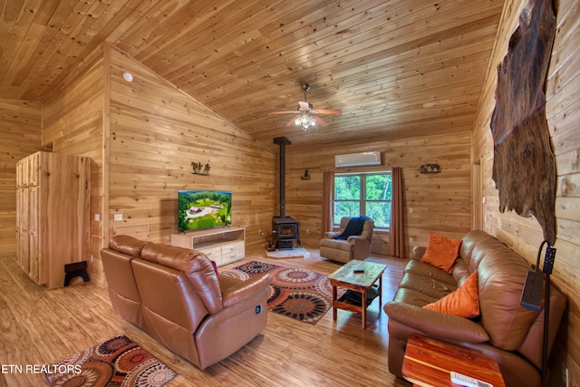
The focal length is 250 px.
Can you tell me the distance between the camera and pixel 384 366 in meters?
2.05

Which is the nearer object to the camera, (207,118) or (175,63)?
(175,63)

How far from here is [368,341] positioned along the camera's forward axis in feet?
7.88

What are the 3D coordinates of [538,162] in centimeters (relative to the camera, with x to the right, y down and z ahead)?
(173, -21, 170)

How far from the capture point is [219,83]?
4488mm

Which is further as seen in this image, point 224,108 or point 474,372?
point 224,108

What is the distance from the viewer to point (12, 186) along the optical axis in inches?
209

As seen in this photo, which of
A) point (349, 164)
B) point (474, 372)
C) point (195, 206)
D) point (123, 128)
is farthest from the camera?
point (349, 164)

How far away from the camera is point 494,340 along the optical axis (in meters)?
1.50

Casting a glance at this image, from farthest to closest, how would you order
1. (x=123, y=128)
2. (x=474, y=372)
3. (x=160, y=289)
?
1. (x=123, y=128)
2. (x=160, y=289)
3. (x=474, y=372)

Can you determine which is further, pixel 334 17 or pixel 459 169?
pixel 459 169

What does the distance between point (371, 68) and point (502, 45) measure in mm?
1490

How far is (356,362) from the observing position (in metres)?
2.11

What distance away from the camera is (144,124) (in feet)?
13.7

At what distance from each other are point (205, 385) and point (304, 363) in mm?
794

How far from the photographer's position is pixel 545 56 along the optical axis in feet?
5.19

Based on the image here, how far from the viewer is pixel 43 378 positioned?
1.92 m

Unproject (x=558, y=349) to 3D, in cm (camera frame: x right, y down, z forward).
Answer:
(158, 92, 144)

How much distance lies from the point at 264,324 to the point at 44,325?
7.90ft

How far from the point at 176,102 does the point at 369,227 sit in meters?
4.69

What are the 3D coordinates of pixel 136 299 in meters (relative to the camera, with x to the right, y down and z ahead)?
(-1.47, 1.02, 2.35)

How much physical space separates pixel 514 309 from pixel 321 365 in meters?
1.44

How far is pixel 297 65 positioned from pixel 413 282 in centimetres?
334
